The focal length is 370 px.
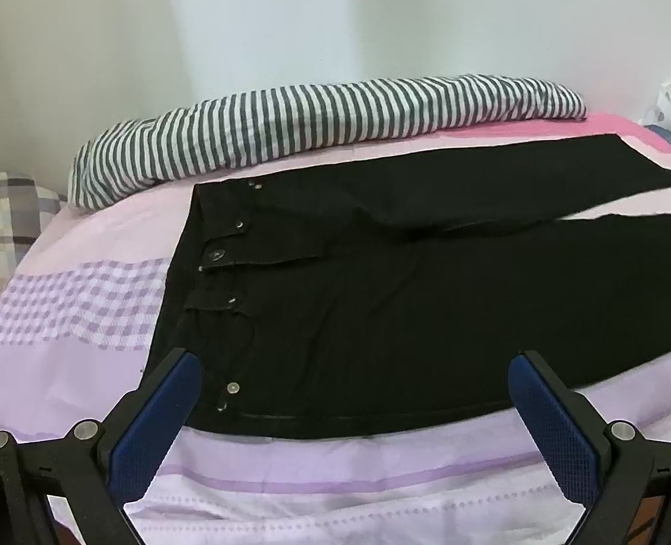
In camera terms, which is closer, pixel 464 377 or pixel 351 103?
pixel 464 377

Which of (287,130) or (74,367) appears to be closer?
(74,367)

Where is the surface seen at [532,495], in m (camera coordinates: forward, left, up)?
(0.161, -0.112, -0.133)

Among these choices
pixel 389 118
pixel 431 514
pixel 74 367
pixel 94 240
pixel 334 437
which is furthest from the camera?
pixel 389 118

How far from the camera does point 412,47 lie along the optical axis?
56.3cm

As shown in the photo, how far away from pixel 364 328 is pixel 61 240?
48.5cm

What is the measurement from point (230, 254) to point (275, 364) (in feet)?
0.444

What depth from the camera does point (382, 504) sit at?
0.586 ft

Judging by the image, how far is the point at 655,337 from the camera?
0.216m

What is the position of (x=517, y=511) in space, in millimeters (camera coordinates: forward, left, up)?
(157, -101, -140)

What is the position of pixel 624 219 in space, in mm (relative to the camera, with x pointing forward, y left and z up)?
(326, -339, 56)

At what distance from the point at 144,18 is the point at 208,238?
1.598ft

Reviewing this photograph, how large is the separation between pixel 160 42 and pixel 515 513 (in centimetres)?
78.9

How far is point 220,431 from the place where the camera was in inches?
8.91

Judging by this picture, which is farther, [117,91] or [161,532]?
[117,91]

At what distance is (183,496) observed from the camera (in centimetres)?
19.3

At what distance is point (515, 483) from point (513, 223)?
0.836 feet

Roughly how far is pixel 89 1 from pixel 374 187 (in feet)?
2.144

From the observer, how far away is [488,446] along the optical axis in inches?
7.70

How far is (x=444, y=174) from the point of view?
42.6 cm

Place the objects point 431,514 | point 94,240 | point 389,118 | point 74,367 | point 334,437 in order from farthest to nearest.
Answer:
point 389,118, point 94,240, point 74,367, point 334,437, point 431,514

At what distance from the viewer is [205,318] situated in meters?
0.290

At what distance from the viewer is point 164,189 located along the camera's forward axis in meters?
0.499
